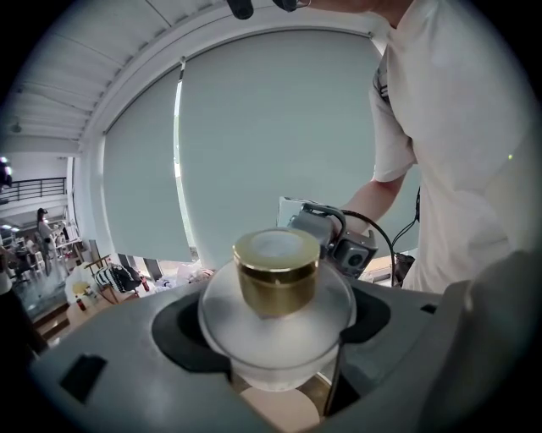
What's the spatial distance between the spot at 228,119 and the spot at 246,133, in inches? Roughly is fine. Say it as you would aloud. seven inches
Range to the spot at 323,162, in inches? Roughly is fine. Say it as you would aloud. twenty-six inches
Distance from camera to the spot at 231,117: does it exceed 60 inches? no
